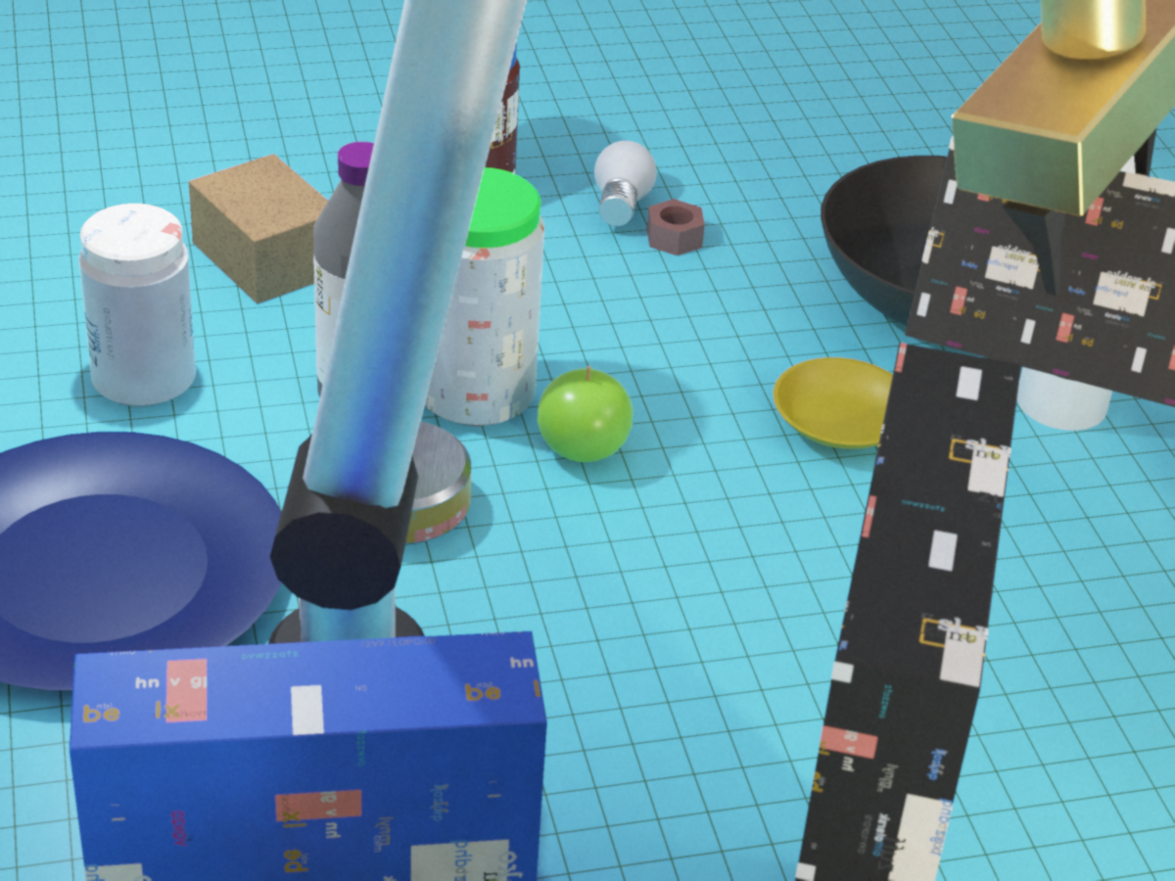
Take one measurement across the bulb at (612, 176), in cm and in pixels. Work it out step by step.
True size: about 4.4 cm
Edge pixels: (595, 165), (643, 197)
Size in the image = sqrt((643 - 595)^2 + (197 - 165)^2) = 58 px
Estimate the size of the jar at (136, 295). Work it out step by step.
True size: about 12.7 cm
Edge pixels: (128, 205), (146, 406)
Size in the image = sqrt((146 - 128)^2 + (406 - 205)^2) = 202 px
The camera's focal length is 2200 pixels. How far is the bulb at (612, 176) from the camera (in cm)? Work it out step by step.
Depth = focal length * true size / size in the image = 2200 * 4.4 / 58 = 166.9 cm
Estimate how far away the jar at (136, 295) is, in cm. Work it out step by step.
Depth = focal length * true size / size in the image = 2200 * 12.7 / 202 = 138.3 cm
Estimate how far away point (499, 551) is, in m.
1.314
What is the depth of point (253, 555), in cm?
128.1
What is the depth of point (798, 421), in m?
1.421
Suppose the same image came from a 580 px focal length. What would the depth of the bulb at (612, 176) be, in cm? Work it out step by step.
Depth = focal length * true size / size in the image = 580 * 4.4 / 58 = 44.0 cm
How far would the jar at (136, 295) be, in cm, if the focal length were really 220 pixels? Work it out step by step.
Depth = focal length * true size / size in the image = 220 * 12.7 / 202 = 13.8 cm
